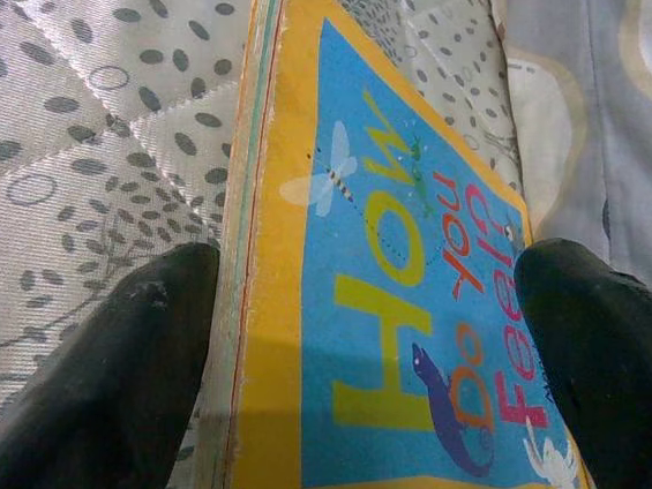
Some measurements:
Operator: Compute the depth of the book near x=410, y=306 in camera coordinates. A rough figure will do.
Robot: roughly 13 centimetres
Operator: Report the depth value at point x=310, y=118. A rough figure will do.
Robot: roughly 12 centimetres
Operator: Of point x=17, y=143 and point x=632, y=237, which has the smaller depth?
Robot: point x=17, y=143
Operator: If I'm looking through this camera, how far away is point x=564, y=148? A rough figure will do.
Robot: roughly 24 centimetres
Operator: Checking: how far is the book near x=410, y=306 from point x=81, y=54? A rough figure will do.
Robot: roughly 12 centimetres
Operator: Give me the depth of point x=427, y=225. A rough figure will do.
Robot: roughly 15 centimetres
